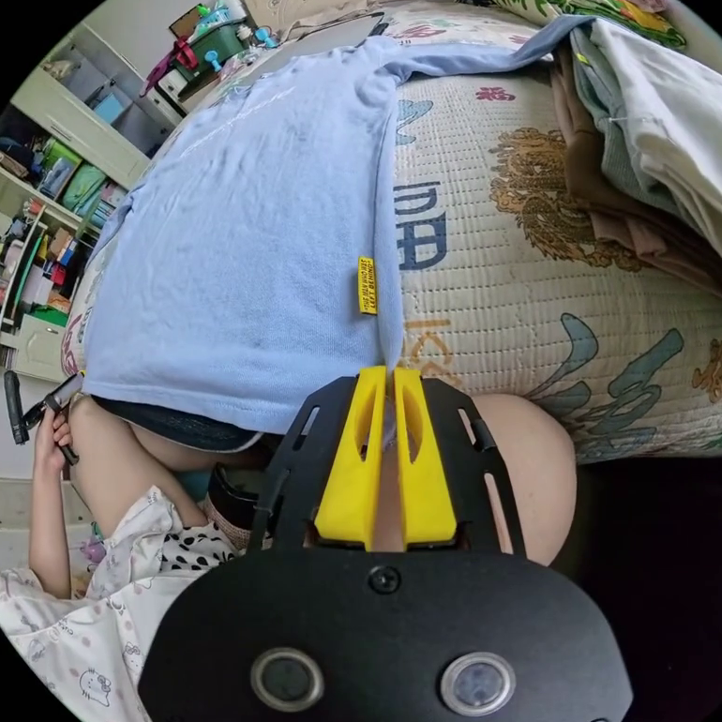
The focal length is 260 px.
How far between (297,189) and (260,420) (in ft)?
0.645

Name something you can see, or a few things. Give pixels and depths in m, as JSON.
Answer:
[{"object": "small yellow tag", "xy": [368, 284], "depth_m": 0.167}, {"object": "shirt", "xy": [248, 230], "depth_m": 0.216}]

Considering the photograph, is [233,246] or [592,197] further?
[233,246]

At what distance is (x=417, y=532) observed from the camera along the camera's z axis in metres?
0.055

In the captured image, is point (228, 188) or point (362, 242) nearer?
point (362, 242)

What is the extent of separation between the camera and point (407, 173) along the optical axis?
18.9cm

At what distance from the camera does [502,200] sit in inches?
6.12

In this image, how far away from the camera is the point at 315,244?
191 millimetres

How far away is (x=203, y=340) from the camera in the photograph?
20.2 cm

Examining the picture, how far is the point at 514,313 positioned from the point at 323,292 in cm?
12.7

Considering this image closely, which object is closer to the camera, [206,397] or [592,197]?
[592,197]

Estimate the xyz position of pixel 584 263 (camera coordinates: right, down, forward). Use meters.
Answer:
(0.144, -0.068, 0.129)

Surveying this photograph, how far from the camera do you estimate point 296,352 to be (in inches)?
7.01

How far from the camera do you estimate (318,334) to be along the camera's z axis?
177 millimetres

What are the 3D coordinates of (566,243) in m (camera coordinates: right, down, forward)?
(0.136, -0.082, 0.135)

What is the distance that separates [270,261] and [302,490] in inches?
7.23

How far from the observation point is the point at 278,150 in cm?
23.7

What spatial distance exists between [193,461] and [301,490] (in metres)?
0.540
